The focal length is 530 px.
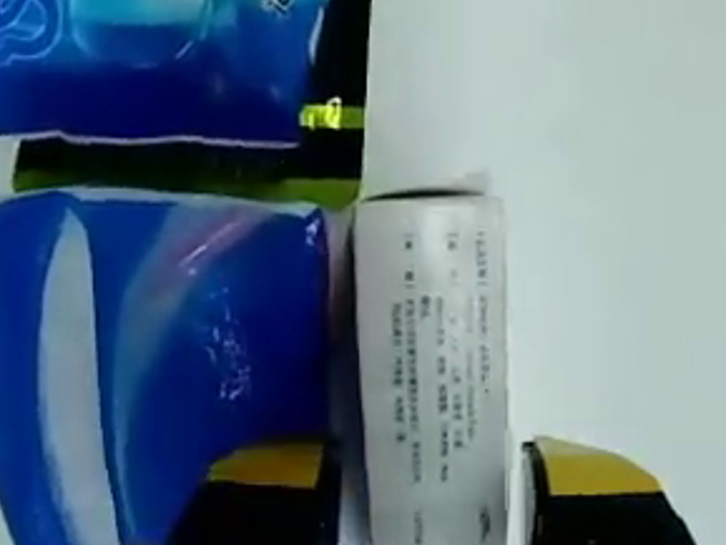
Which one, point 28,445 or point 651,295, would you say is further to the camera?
point 651,295

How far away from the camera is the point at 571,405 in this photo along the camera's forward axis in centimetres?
15.7

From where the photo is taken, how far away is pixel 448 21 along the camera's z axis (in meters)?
0.151

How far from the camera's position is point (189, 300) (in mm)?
100

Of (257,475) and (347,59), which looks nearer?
(257,475)

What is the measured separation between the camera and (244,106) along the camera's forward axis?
11.8cm

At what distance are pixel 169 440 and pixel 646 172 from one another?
157mm

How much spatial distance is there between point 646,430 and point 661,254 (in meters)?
0.061

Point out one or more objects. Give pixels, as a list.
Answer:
- white packet (430,463)

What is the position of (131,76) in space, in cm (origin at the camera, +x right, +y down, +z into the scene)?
(-5.3, -4.1, 10.5)

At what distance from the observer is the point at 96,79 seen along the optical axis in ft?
0.344

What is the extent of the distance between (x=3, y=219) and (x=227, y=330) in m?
0.060

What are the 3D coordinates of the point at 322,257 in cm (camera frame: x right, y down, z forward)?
(-0.9, -0.3, 11.3)

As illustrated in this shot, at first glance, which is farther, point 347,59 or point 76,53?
point 347,59

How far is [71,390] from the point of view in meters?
0.096

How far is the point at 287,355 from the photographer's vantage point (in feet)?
0.359

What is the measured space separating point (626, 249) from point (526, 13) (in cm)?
8.4

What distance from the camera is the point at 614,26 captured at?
5.96 inches
